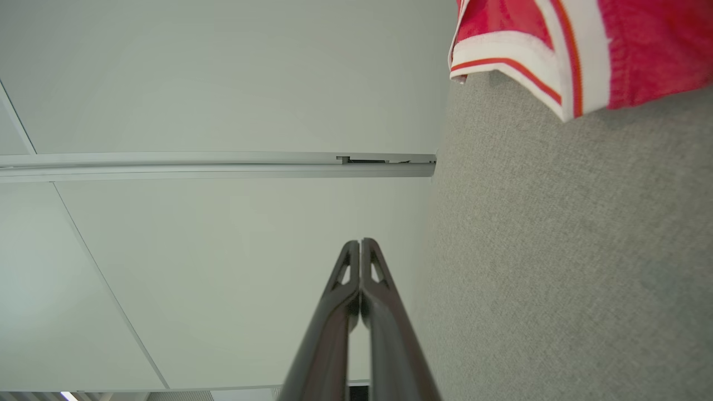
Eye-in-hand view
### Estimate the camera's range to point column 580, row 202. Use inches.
About 5.9 in from the camera.

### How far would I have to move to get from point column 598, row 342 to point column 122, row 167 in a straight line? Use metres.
roughly 0.831 m

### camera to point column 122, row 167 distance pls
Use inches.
24.3 in, roughly.

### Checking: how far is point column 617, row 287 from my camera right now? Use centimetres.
Looks like 12.6 cm.

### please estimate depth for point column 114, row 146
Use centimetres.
Somewhere near 59.5 cm.

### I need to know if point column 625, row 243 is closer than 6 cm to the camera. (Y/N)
N

